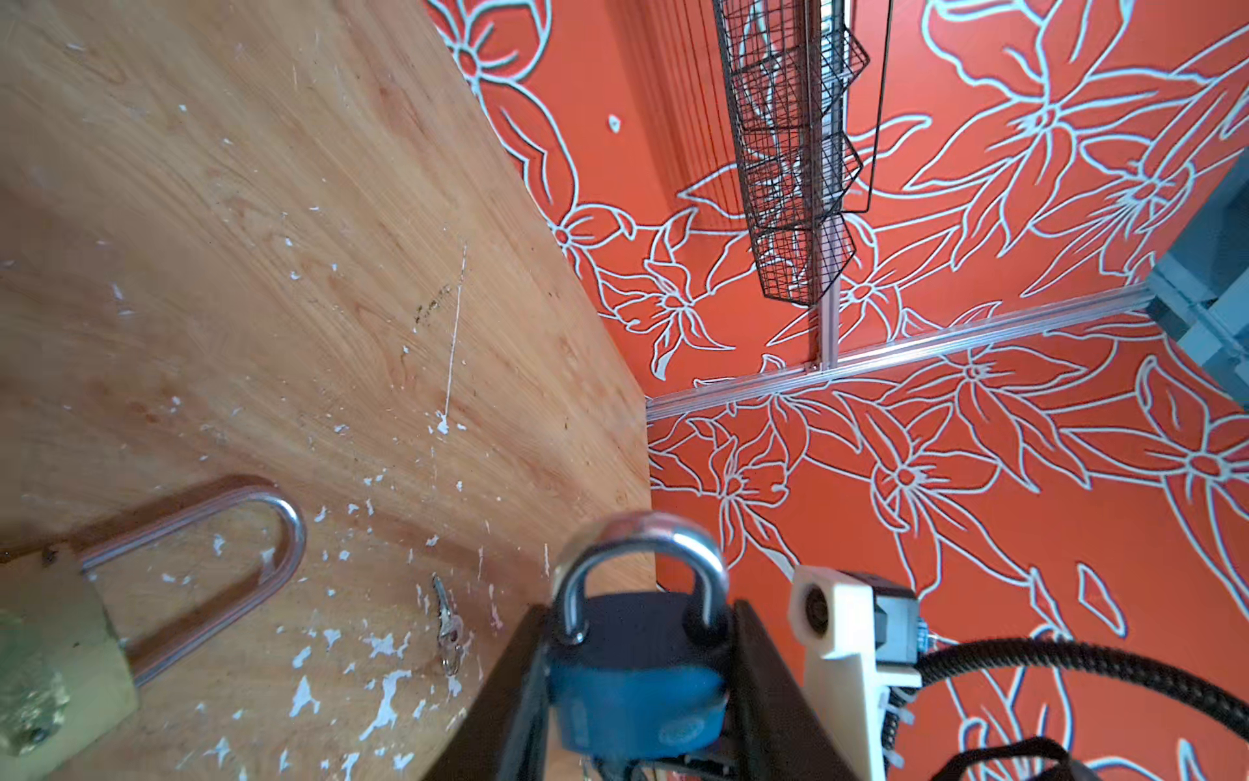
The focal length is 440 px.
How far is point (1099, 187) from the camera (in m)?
0.64
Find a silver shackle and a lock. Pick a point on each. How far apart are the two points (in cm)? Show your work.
Silver shackle: at (635, 532), depth ≈ 7.3 cm
Lock: at (639, 649), depth ≈ 8.2 cm
Gap across the image ≈ 2.4 cm
Depth gap = 8.2 − 7.3 = 0.9 cm
Distance = √(gap across the image² + depth gap²) = √(2.4² + 0.9²) = 2.6 cm
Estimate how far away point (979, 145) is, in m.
0.58
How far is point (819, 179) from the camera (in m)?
0.58
